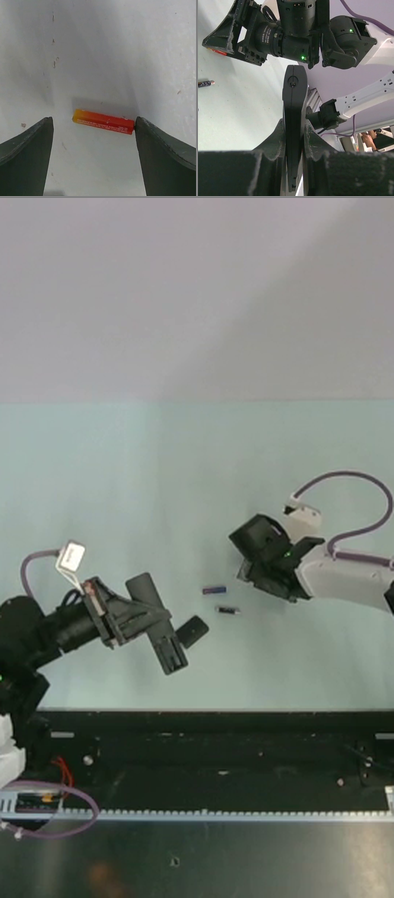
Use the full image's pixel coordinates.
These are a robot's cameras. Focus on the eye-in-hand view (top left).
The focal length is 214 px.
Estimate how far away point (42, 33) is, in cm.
14.9
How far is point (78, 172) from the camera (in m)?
0.171
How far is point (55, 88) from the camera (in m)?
0.157
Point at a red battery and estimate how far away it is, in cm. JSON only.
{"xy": [103, 121], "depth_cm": 15.0}
